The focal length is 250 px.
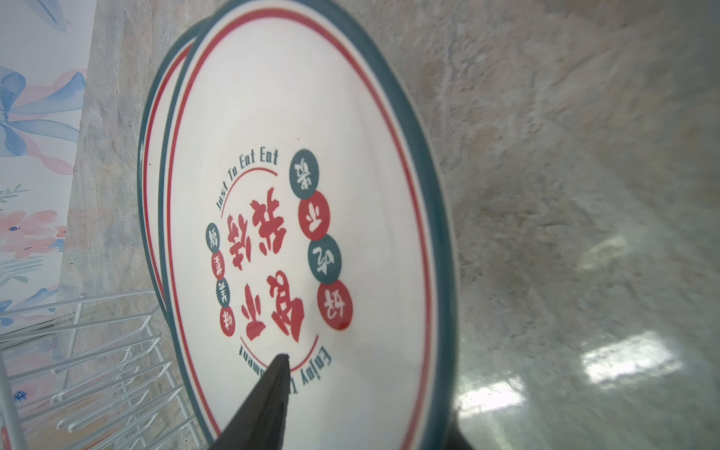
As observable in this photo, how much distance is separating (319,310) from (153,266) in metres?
0.160

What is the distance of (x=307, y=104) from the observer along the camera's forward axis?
0.097m

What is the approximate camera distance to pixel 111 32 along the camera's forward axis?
265 mm

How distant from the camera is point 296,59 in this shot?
0.300 ft

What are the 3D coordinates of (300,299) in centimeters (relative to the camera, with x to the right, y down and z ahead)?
(-1.9, 3.3, 11.8)

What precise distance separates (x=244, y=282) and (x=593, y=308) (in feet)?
0.505

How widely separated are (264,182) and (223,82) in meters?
0.050

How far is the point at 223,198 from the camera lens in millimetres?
147

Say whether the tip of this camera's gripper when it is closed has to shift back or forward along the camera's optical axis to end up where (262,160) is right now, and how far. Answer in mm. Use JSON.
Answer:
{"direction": "forward", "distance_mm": 28}

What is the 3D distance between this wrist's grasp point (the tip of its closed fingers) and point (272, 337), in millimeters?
52

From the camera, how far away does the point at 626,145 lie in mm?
78

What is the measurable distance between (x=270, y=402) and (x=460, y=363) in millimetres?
85

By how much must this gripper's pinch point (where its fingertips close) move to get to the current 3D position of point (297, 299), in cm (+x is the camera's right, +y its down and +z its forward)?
(-2.0, -1.7, 2.5)

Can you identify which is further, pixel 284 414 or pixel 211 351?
pixel 211 351

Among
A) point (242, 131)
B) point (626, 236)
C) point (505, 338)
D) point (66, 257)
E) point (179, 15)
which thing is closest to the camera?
point (626, 236)

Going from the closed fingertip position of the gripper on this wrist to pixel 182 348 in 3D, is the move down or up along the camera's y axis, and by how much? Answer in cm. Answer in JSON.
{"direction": "down", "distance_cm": 3.1}

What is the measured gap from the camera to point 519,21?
3.46 inches

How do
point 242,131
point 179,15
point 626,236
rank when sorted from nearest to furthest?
1. point 626,236
2. point 242,131
3. point 179,15

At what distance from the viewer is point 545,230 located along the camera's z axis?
9.1 cm

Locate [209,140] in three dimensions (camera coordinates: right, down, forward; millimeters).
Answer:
(-74, -45, 143)

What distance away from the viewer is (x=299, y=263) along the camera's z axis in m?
0.118

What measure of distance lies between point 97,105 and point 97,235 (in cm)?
18.2

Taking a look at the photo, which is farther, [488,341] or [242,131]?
[242,131]

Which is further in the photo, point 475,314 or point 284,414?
point 475,314

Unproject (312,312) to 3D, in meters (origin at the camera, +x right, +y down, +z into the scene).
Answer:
(-0.013, 0.037, 0.113)

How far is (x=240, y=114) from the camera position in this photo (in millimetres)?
125
